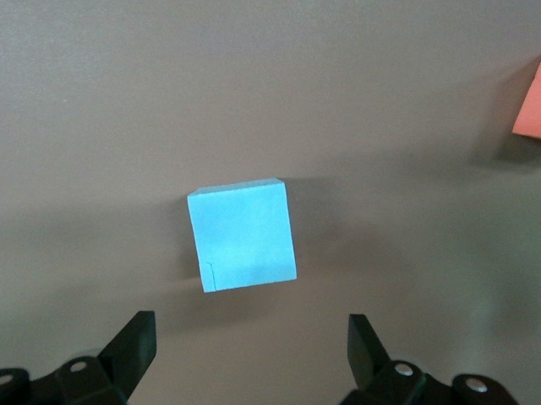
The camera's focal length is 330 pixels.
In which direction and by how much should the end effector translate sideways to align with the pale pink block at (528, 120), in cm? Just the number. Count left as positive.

-20.9

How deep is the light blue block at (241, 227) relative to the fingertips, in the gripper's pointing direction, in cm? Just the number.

3.2

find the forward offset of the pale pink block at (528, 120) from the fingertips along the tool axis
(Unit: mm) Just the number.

99

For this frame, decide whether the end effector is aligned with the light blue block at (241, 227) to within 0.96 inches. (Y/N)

N.

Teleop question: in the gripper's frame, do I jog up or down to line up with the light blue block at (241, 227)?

up

